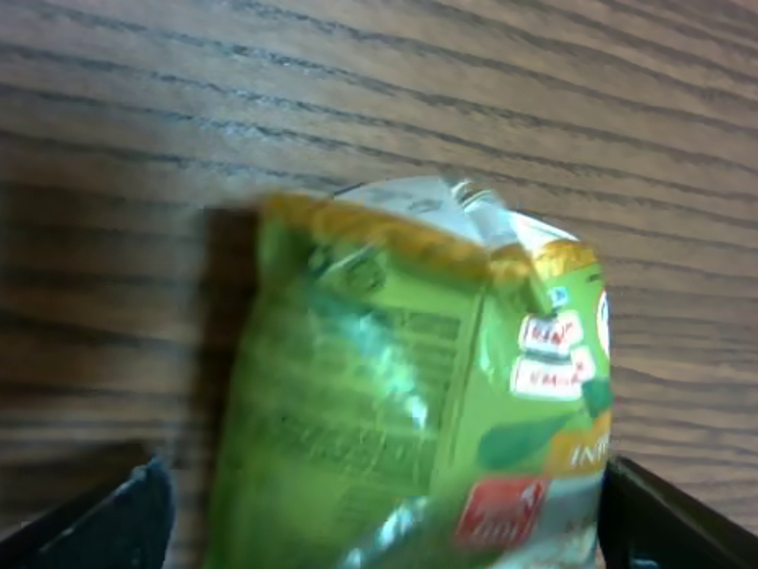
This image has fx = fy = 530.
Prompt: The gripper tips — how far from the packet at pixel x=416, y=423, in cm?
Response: 2.6 centimeters

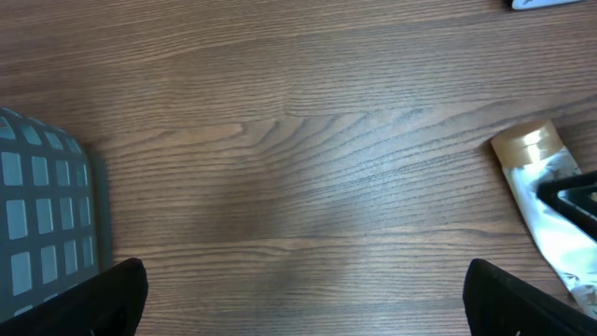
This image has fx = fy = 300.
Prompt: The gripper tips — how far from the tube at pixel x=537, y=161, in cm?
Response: 28.2 centimeters

